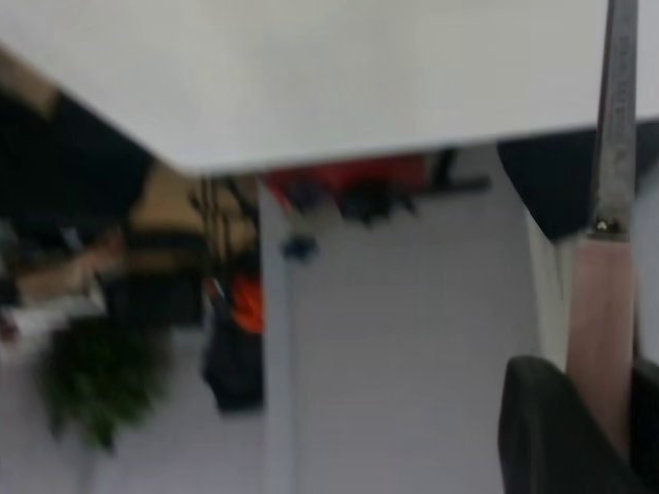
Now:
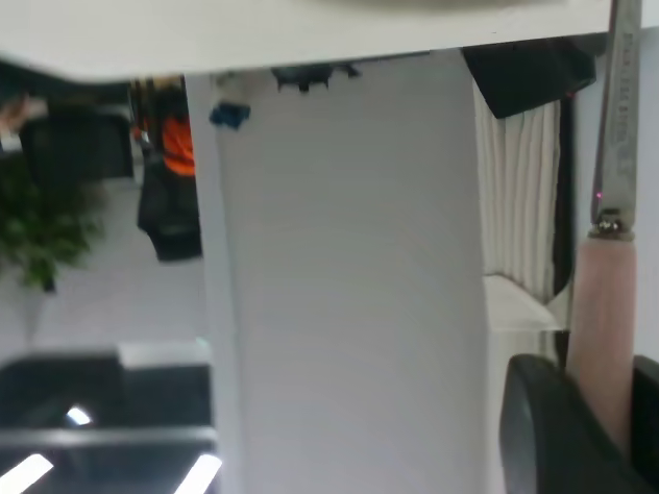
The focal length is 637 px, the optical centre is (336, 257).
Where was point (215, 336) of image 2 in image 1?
[272, 466]
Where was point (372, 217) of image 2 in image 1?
[432, 345]
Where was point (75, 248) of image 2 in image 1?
[138, 406]
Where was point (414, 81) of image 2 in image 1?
[470, 217]
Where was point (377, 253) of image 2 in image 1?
[438, 382]
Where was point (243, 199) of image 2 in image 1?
[307, 326]
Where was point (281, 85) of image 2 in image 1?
[346, 221]
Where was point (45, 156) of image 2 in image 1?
[124, 305]
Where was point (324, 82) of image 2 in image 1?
[386, 217]
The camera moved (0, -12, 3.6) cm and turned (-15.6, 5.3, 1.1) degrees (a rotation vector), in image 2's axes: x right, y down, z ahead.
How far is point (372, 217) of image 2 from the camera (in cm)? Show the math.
Same point in image 1: (432, 345)
Lens distortion: small
With the camera's turn undone = (432, 345) rotated by (15.6, -5.3, -1.1) degrees = (372, 169)
Parallax in y = 169 − 217 = -48 px
Pixels from centre = 169 − 257 = -88 px
Depth = (focal length × move down − pixels from centre × move ahead) / parallax = (637 × (-12) − (-88) × 3.6) / (-48) = (-7644 − (-316.8)) / (-48) = -7327.2 / (-48) = 152.7 cm
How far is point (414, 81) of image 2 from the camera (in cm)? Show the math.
Same point in image 1: (470, 217)
Lens distortion: small
With the camera's turn undone = (470, 217) rotated by (15.6, -5.3, -1.1) degrees = (412, 35)
Parallax in y = 35 − 81 = -46 px
Pixels from centre = 35 − 257 = -222 px
Depth = (focal length × move down − pixels from centre × move ahead) / parallax = (637 × (-12) − (-222) × 3.6) / (-46) = (-7644 − (-799.2)) / (-46) = -6844.8 / (-46) = 148.8 cm
